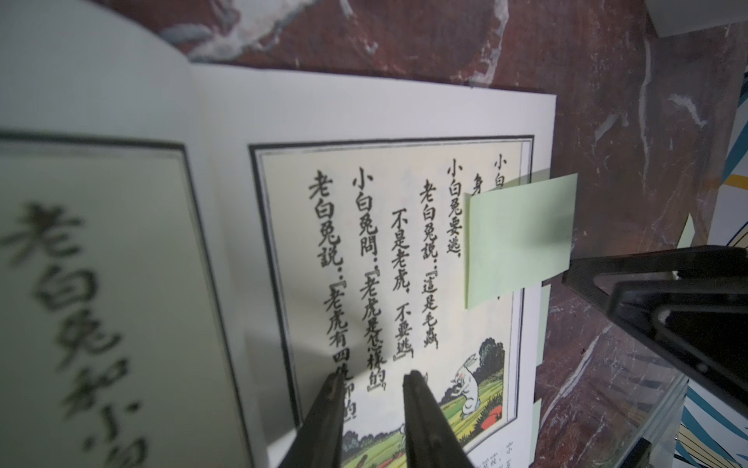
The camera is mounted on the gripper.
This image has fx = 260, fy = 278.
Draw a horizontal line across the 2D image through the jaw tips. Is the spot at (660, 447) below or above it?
below
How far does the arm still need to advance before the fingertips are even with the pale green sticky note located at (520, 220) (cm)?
5.9 centimeters
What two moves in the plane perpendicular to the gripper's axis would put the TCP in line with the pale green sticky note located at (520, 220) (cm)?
right: 7.5 centimeters, up: 3.4 centimeters
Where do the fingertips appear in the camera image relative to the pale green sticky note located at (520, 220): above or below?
below
